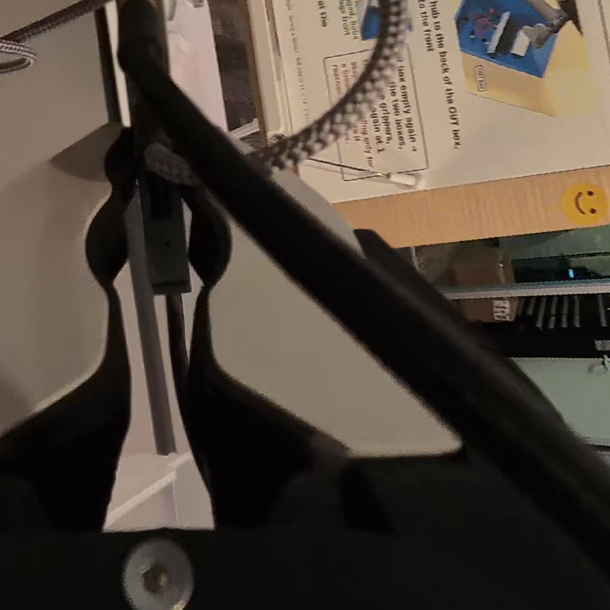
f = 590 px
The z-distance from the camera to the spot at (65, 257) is 3.4 inches.
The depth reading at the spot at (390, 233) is 15.9 inches.
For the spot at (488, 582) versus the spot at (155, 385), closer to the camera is the spot at (488, 582).
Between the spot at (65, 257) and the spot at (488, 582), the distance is 2.5 inches.
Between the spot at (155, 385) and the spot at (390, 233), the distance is 8.5 inches.
